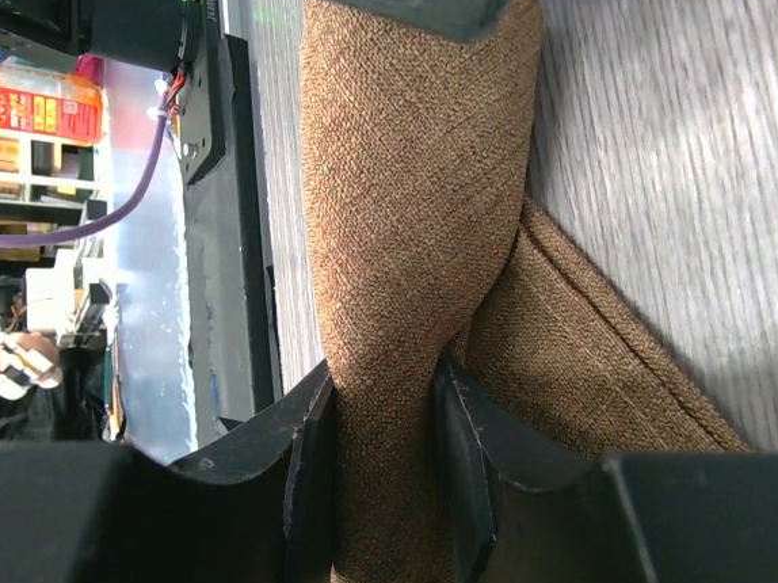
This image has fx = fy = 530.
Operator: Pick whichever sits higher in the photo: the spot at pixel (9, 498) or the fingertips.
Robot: The fingertips.
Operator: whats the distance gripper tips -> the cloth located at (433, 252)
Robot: Roughly 47 millimeters.
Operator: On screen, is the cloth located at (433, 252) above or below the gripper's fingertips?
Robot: Above.
